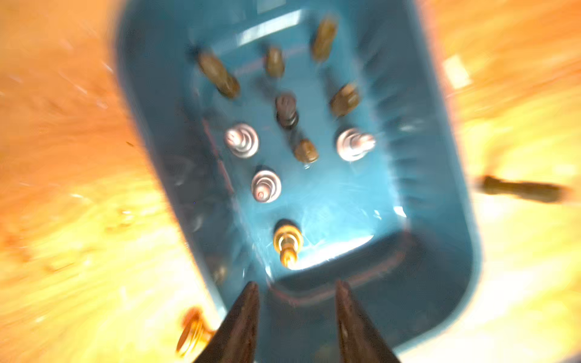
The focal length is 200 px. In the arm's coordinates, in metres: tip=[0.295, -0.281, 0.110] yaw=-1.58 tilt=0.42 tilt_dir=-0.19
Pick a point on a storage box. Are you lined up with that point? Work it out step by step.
Storage box: pixel (418, 176)
Where the gripper would land: (286, 232)
Gap right in the image: about 0.101 m
Gap up in the image: about 0.047 m
Image right, in the arm's axes = (cos(yaw), sin(yaw)) = (cos(-1.58), sin(-1.58)) = (-0.009, -1.000)
Image up, in the arm's axes = (-sin(yaw), cos(yaw)) = (1.000, -0.009)
Move = gap right * image right + gap up * image up = 0.101 * (-0.009, -1.000) + 0.047 * (1.000, -0.009) = (0.046, -0.101) m
Goal = tip + move = (0.295, -0.281) + (0.046, -0.101) = (0.341, -0.382) m
Length of the move = sqrt(0.046^2 + (-0.101)^2) = 0.111 m
Lined up (within 0.02 m)? 0.111 >= 0.02, so no
